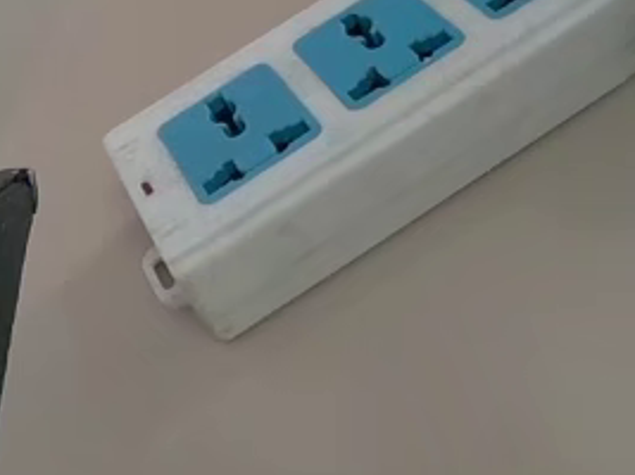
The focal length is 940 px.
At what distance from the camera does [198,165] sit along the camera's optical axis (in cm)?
22.7

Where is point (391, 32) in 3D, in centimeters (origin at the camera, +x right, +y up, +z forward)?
(1.8, 5.2, 23.3)

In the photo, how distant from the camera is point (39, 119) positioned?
30.6 cm

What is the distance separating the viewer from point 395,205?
0.23 m

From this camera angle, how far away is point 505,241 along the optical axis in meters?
0.23

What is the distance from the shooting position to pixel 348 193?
0.22m

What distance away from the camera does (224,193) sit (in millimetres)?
219

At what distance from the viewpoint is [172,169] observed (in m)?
0.23

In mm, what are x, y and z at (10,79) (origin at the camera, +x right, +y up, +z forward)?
(-110, 57, 326)

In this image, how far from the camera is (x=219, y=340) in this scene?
23.6 centimetres

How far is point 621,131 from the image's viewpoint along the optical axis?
0.772 feet

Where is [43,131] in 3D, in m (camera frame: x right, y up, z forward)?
(-0.090, 0.035, 0.302)
